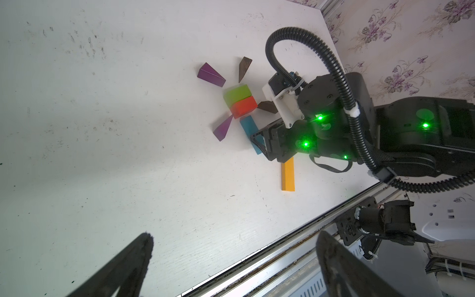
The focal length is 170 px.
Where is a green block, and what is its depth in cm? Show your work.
Position in the image: (240, 93)
Endpoints: (225, 101), (248, 88)
Apparent size = sqrt((248 - 225)^2 + (101 - 88)^2) = 26 px
True size: about 6.6 cm
Depth = focal length * true size / apparent size = 170 * 6.6 / 26 = 43.2 cm
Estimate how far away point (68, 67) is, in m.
0.295
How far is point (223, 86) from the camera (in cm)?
42.1
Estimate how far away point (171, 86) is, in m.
0.364
